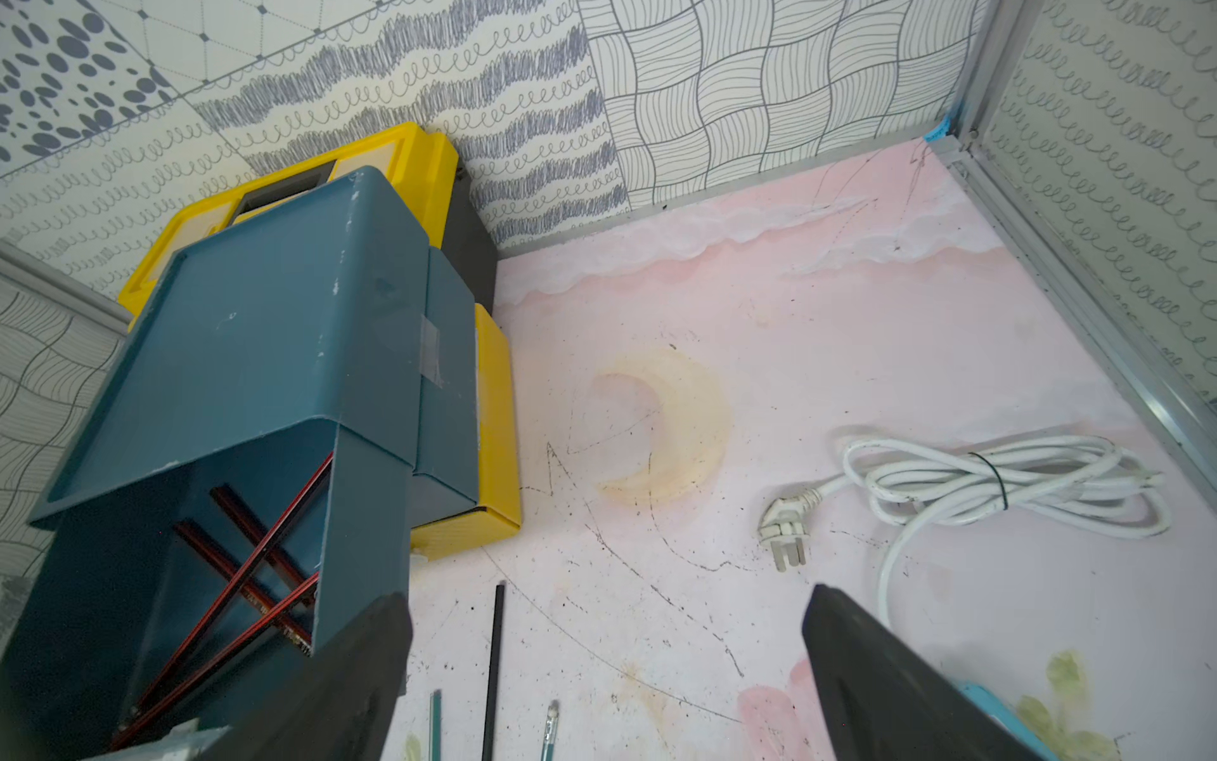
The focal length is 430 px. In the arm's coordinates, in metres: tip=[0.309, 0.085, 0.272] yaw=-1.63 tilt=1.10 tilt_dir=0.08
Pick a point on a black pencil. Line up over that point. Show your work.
Black pencil: at (494, 658)
Where the gripper would land: (705, 671)
Error right in the image ≈ -0.164 m
Error up in the image ≈ 0.009 m
Image right, in the arm's axes = (cos(yaw), sin(yaw)) = (cos(-1.63), sin(-1.63)) = (-0.059, -0.998)
Image up, in the arm's axes = (-sin(yaw), cos(yaw)) = (0.998, -0.059)
Move = error right · image right + error up · image up = -0.164 · (-0.059, -0.998) + 0.009 · (0.998, -0.059) = (0.019, 0.163) m
Target = tip + move = (0.309, 0.085) + (0.019, 0.163) = (0.328, 0.248) m
Distance to move = √(0.019² + 0.163²) = 0.164 m
Lined up before the move (within 0.02 m)? 0.164 ≥ 0.02, so no
